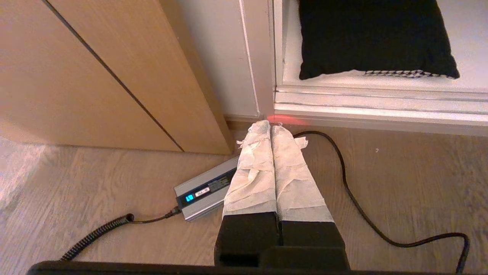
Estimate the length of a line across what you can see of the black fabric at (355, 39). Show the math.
Real size ~ 40.4 cm
Opposite edges: (303, 39), (448, 39)
Apparent size = 448 - 303 = 145 px
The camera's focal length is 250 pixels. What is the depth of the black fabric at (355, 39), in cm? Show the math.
Depth = focal length * real size / apparent size = 250 * 40.4 / 145 = 69.7 cm
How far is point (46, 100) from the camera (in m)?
0.58
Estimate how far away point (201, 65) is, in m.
0.47
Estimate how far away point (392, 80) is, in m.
0.76
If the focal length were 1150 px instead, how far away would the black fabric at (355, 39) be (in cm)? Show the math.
Depth = focal length * real size / apparent size = 1150 * 40.4 / 145 = 320.4 cm
